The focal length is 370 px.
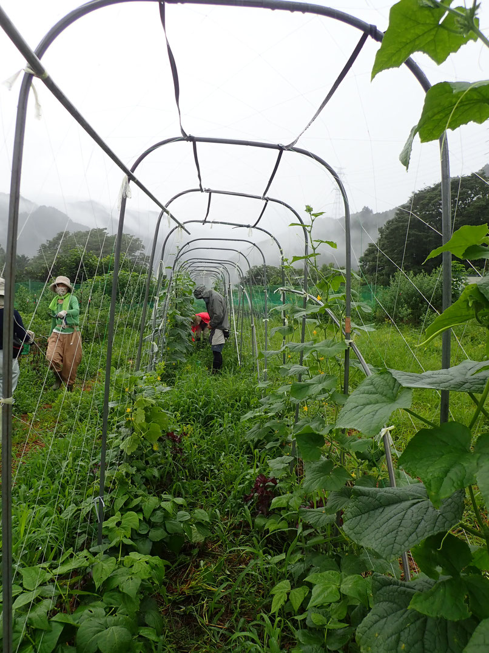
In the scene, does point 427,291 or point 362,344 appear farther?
point 427,291

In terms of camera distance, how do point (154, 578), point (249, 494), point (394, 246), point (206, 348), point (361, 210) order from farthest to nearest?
1. point (206, 348)
2. point (394, 246)
3. point (361, 210)
4. point (249, 494)
5. point (154, 578)

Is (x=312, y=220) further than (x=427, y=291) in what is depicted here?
No

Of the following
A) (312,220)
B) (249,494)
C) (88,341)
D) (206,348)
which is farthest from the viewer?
(206,348)

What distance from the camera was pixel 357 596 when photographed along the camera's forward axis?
1.23 meters

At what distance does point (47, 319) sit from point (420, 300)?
6164mm

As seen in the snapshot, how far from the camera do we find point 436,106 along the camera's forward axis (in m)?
0.63

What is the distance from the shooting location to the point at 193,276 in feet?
46.7

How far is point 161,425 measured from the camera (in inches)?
93.9

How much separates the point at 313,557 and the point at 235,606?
52cm

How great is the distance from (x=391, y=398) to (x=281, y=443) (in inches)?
102

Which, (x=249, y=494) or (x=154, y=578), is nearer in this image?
(x=154, y=578)

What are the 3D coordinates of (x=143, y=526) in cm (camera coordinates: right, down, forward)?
(-53, 105, 195)

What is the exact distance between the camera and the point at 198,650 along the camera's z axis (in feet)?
5.52

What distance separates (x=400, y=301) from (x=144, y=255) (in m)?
4.38

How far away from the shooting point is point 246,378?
5.45 metres

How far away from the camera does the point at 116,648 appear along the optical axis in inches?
49.0

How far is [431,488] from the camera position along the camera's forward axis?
577mm

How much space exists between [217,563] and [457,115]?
2.34 meters

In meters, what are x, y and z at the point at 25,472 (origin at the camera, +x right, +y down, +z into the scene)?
(-1.69, 1.13, 2.86)

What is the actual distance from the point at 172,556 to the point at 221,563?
0.31 m

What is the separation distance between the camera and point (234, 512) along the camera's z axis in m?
2.62

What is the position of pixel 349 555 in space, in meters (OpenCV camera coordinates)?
(0.43, 0.94, 1.52)
